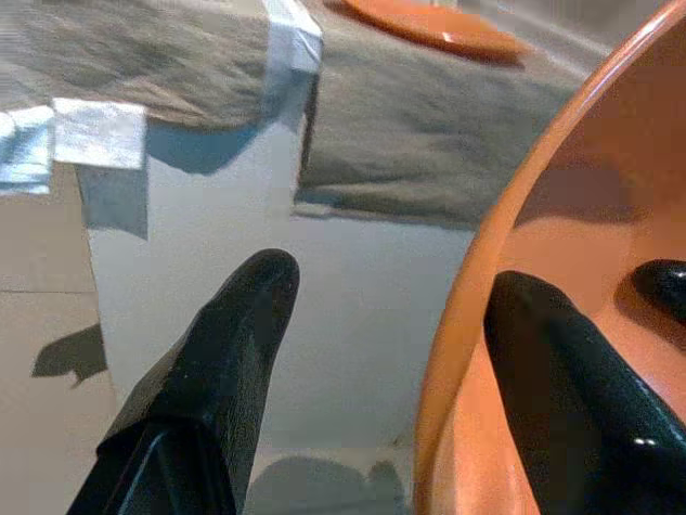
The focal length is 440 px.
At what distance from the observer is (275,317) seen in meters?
0.089

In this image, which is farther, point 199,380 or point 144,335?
point 144,335

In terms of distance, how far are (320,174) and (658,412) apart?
41.3 centimetres

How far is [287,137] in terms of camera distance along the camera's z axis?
441 mm

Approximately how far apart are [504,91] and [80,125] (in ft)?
1.284

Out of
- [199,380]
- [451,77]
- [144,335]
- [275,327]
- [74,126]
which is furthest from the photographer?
[144,335]

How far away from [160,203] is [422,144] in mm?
283

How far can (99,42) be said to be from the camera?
0.332 m

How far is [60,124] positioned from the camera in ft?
1.156

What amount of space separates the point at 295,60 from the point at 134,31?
126mm

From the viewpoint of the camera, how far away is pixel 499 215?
0.084 meters

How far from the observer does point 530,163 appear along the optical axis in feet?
0.269

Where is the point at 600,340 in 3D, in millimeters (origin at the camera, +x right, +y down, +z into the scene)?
(41, 13, 70)

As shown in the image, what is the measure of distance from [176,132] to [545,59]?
444mm

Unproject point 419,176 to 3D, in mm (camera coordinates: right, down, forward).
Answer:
(86, -91, 488)

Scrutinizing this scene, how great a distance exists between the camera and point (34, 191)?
14.29 inches

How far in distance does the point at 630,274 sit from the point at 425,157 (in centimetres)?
35.2

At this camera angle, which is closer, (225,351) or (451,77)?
(225,351)

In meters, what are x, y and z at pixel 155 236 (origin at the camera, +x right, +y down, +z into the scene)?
(-0.210, -0.023, 0.490)

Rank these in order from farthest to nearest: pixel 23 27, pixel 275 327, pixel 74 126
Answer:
pixel 74 126
pixel 23 27
pixel 275 327

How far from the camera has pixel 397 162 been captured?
466 mm

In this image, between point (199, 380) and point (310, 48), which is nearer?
point (199, 380)

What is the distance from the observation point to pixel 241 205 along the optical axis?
0.483m
